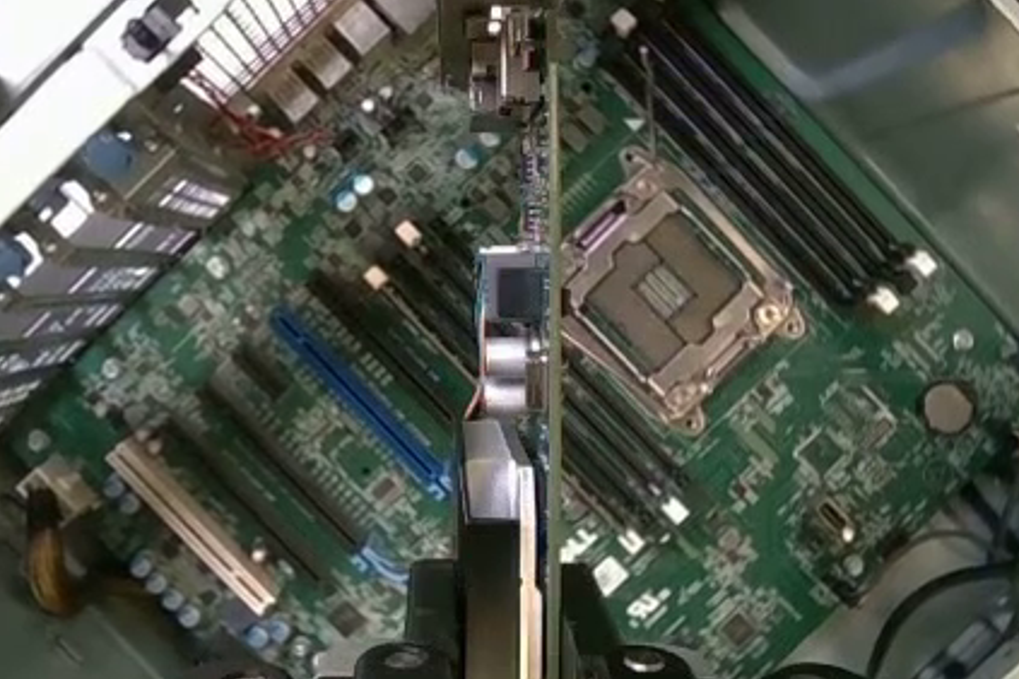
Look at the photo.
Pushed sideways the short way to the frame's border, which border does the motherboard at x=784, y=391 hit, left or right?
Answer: Right.
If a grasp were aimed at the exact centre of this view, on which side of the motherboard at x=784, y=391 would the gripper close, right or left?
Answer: Left.
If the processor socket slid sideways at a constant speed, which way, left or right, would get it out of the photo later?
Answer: Left.
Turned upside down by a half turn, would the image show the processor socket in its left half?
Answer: Yes.
